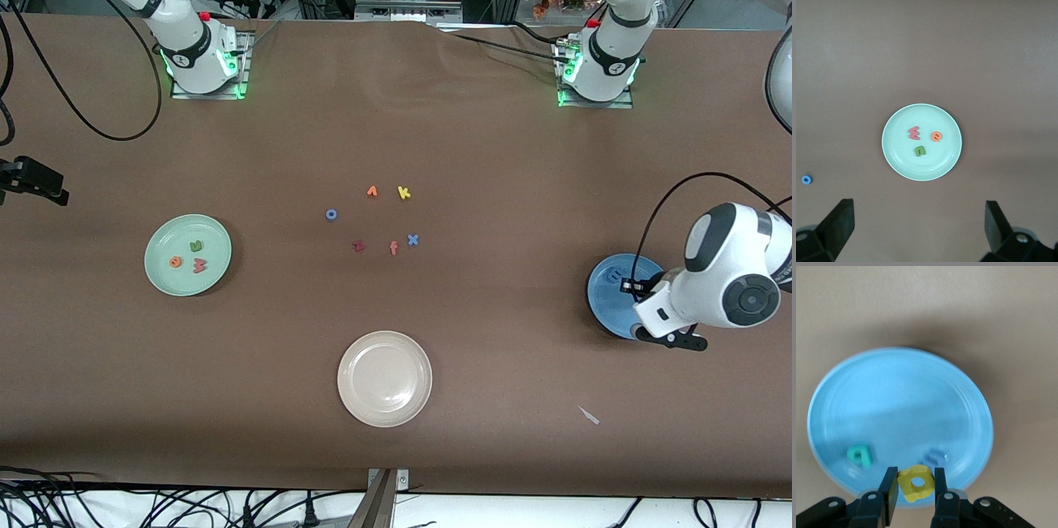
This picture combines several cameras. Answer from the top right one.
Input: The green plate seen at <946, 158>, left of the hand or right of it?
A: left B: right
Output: B
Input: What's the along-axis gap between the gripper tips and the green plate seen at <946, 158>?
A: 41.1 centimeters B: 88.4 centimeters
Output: A
